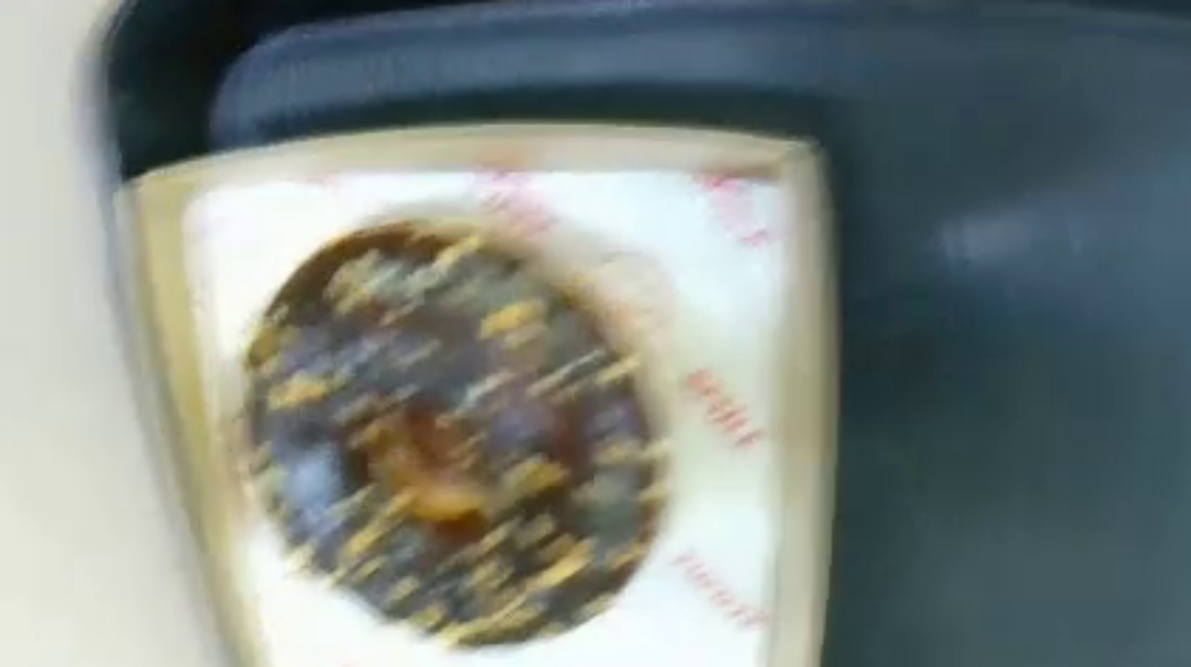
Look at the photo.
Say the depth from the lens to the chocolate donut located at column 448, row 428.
19.4 cm.
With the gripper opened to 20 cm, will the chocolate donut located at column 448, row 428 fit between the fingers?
Yes.
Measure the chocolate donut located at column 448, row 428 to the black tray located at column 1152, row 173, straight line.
14.8 cm.
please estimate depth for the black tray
17.3 cm.
